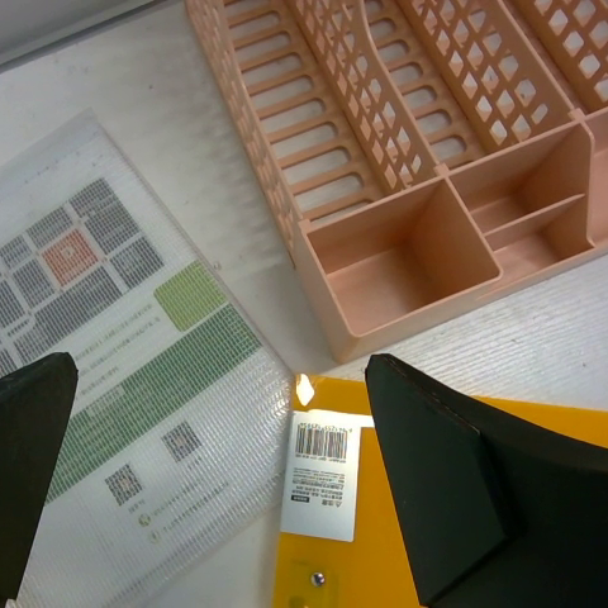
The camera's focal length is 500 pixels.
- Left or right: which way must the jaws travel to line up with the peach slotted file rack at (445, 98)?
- Easy: right.
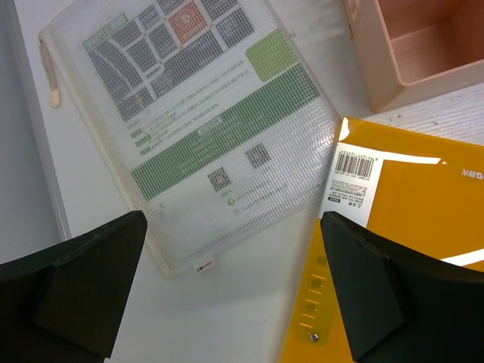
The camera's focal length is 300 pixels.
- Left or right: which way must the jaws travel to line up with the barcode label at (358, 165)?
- Easy: right.
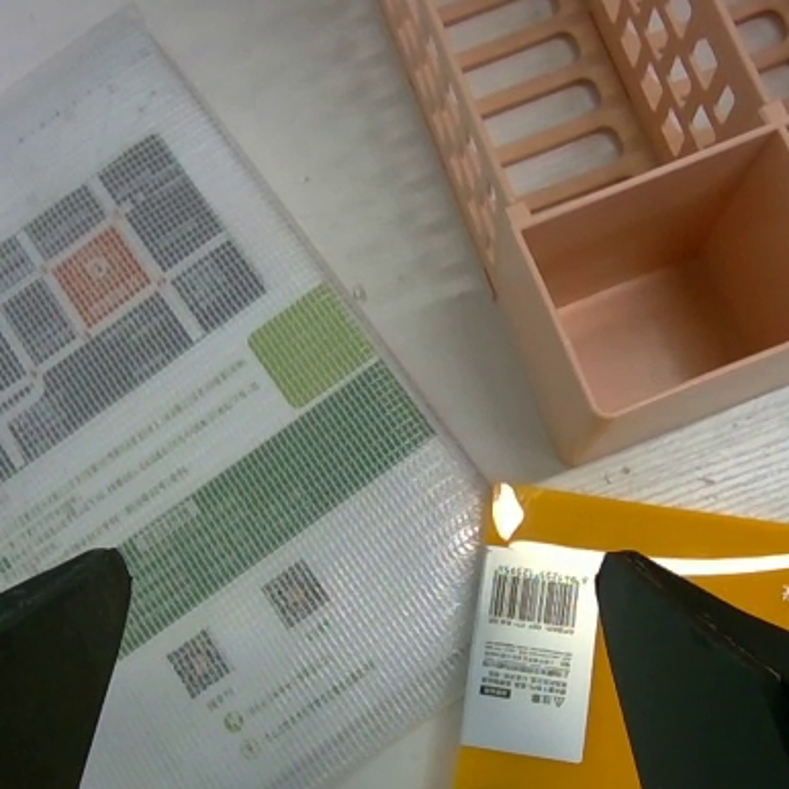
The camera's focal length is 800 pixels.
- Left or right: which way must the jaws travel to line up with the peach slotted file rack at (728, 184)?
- Easy: right.
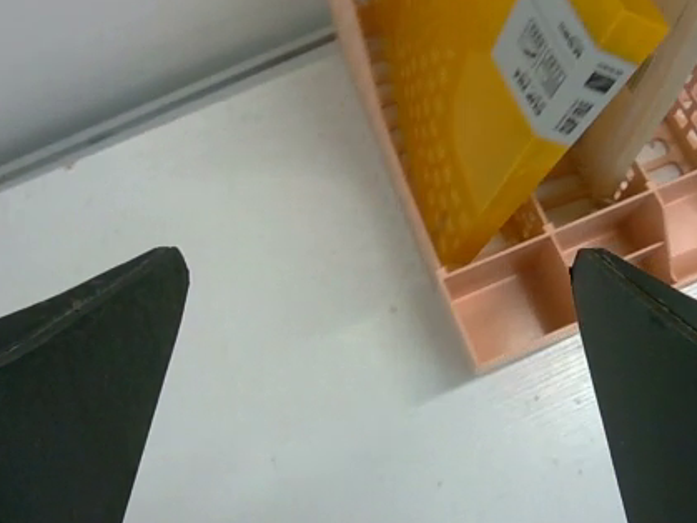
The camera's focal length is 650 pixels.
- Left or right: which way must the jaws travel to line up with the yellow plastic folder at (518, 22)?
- Easy: right.
